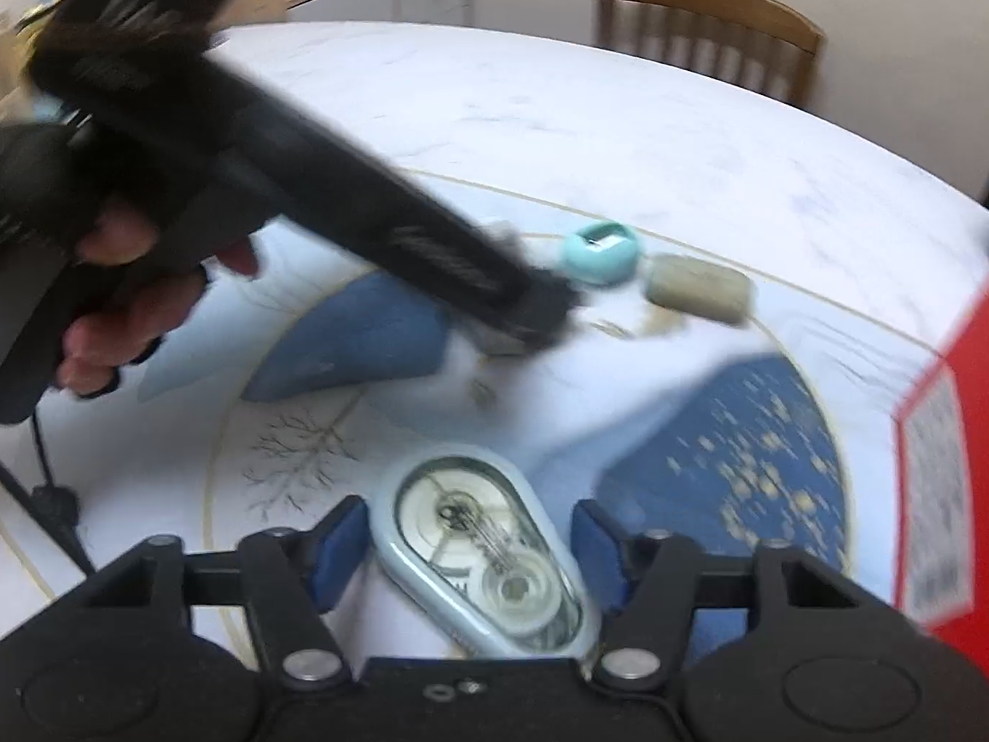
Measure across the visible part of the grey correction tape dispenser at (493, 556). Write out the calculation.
Real size ≈ 4.2 cm
Endpoints: (416, 603), (549, 523)
Size in pixels = √((549 - 416)² + (603 - 523)²) = 155 px
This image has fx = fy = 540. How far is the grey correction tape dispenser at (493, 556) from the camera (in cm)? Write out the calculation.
Distance = focal length · real size / size in pixels = 540 · 4.2 / 155 = 14.6 cm
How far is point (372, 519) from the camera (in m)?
0.143
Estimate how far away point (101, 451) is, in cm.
19.9
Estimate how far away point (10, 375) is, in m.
0.127
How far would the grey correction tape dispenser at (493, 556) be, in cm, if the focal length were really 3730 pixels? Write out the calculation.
Distance = focal length · real size / size in pixels = 3730 · 4.2 / 155 = 101.1 cm
